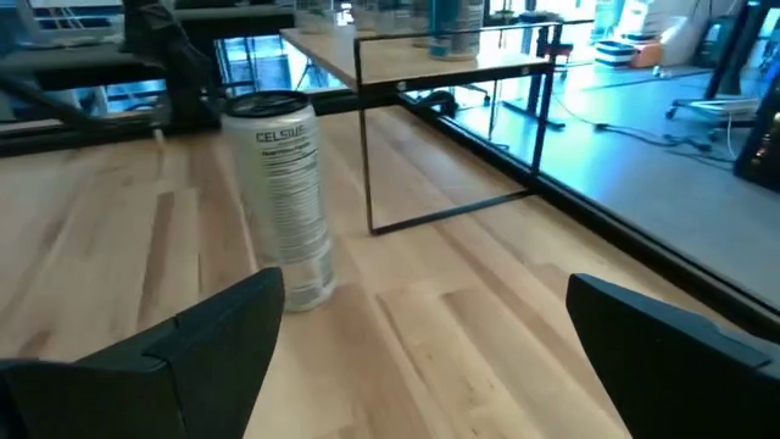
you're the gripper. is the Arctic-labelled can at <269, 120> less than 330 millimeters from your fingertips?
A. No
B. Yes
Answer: B. Yes
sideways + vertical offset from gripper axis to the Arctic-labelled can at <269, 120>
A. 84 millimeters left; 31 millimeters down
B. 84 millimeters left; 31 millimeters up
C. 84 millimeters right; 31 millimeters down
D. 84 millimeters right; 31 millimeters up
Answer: B. 84 millimeters left; 31 millimeters up
